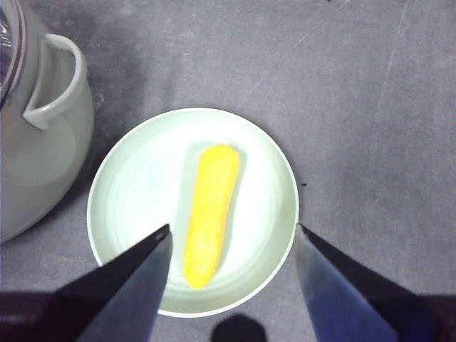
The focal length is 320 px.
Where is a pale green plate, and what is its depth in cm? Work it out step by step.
Position in the image: (141, 192)
Opposite edges: (115, 145), (275, 273)
Span in pixels = √((275 - 115)² + (273 - 145)²) = 205 px
Actual span ≈ 19.6 cm
Distance from the camera = focal length × actual span / span in pixels = 320 × 19.6 / 205 = 30.6 cm
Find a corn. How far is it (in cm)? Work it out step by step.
Position in the image: (219, 162)
Opposite edges: (194, 288), (223, 145)
Span in pixels = √((223 - 194)² + (288 - 145)²) = 146 px
Actual span ≈ 13.1 cm
Distance from the camera = focal length × actual span / span in pixels = 320 × 13.1 / 146 = 28.7 cm
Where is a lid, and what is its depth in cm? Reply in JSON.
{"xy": [11, 16], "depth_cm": 23.8}
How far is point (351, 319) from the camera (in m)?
0.084
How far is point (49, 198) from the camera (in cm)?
28.3
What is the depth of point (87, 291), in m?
0.079
